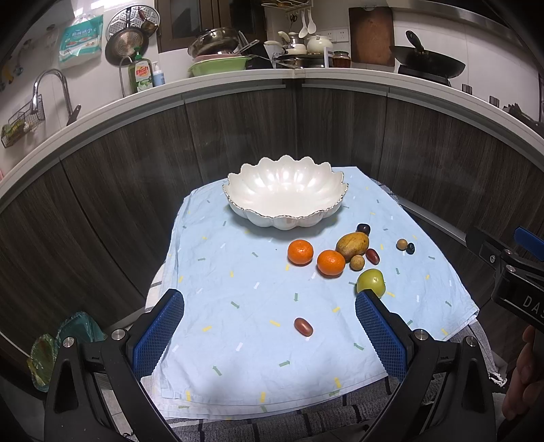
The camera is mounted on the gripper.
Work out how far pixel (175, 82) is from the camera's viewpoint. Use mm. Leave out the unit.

418

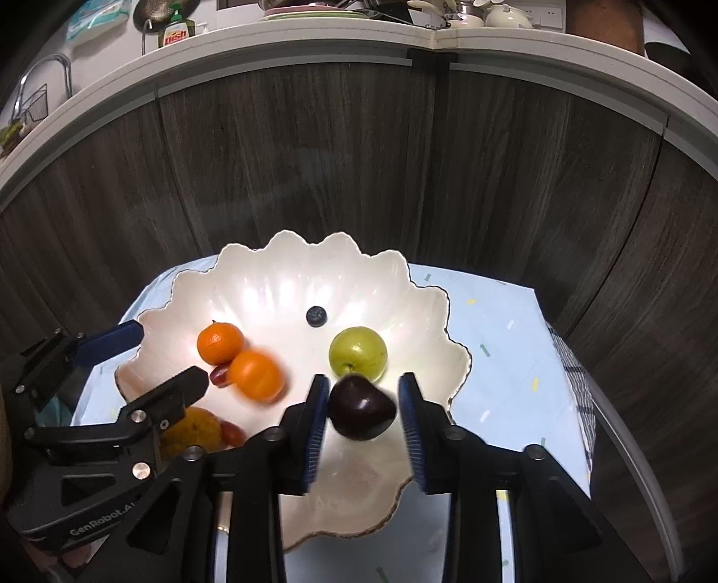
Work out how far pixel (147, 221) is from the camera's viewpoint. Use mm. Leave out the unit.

326

